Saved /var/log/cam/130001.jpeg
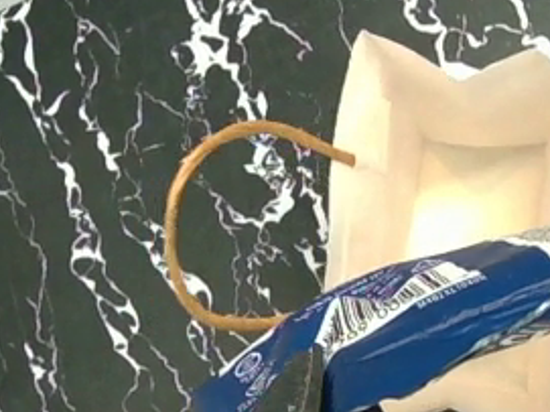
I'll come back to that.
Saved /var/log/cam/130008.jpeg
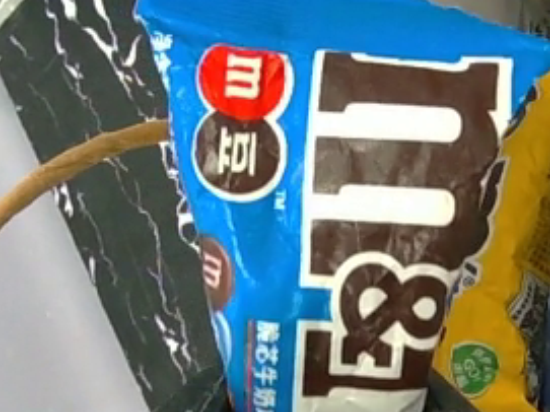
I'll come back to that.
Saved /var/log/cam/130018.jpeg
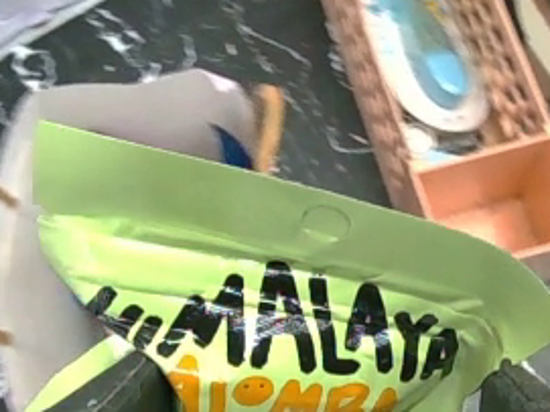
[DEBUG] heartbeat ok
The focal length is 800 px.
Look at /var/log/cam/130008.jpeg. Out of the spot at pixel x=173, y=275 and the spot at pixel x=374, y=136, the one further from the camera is the spot at pixel x=173, y=275.
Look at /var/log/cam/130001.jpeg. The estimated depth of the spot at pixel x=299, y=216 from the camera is 50.8 centimetres.
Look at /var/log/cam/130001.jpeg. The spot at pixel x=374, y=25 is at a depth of 50.4 centimetres.
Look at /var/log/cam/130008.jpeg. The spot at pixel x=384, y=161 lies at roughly 9.6 centimetres from the camera.
